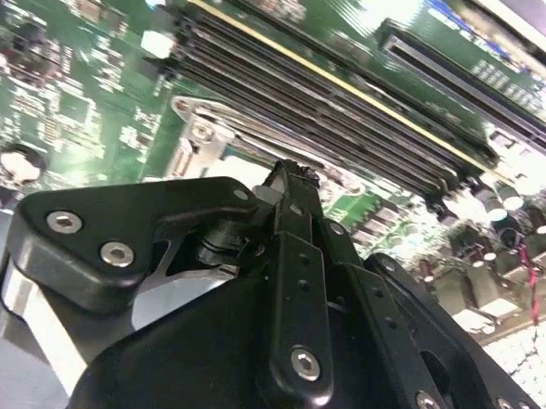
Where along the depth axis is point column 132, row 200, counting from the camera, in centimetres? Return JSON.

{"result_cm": 8.4}

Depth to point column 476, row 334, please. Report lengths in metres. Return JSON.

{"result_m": 0.225}

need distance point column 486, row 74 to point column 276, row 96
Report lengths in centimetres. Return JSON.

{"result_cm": 8.4}

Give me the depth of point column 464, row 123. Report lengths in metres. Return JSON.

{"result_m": 0.162}

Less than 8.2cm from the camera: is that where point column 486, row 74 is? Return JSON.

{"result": false}

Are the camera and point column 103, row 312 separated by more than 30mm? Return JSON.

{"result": true}

